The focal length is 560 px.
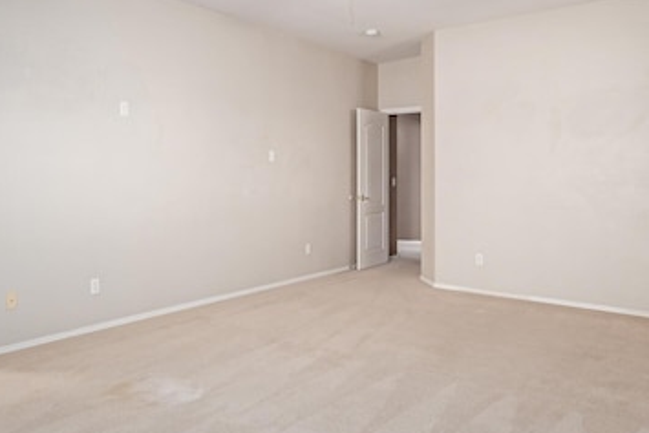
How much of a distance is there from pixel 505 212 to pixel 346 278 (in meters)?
1.88

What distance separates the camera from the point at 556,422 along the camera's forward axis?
287 cm

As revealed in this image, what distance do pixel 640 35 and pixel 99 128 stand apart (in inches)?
179

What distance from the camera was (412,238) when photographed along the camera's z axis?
9847 millimetres

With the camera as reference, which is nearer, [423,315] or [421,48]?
[423,315]

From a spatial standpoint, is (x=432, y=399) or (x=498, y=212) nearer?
(x=432, y=399)

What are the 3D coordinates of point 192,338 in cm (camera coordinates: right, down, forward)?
(-97, 88, 404)

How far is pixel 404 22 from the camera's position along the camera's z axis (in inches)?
219

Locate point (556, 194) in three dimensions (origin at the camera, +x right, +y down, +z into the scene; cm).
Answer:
(214, -22, 545)

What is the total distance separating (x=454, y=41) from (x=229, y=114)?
2469mm

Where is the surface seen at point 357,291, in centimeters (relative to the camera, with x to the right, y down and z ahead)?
(31, 75, 581)

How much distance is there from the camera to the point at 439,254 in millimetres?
6093

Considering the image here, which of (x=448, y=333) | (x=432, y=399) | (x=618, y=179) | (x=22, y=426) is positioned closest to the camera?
(x=22, y=426)

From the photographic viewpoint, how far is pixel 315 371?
3435mm

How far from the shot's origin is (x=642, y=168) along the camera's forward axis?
198 inches

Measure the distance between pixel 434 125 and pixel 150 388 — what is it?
4.15m

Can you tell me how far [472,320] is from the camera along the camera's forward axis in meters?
4.77

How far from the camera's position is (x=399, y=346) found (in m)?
3.98

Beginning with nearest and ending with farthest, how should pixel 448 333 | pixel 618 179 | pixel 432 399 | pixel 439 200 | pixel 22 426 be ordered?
pixel 22 426, pixel 432 399, pixel 448 333, pixel 618 179, pixel 439 200

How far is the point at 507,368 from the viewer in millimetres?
3623

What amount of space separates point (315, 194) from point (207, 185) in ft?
5.76

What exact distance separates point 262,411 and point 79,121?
2524 millimetres

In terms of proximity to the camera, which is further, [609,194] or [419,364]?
[609,194]
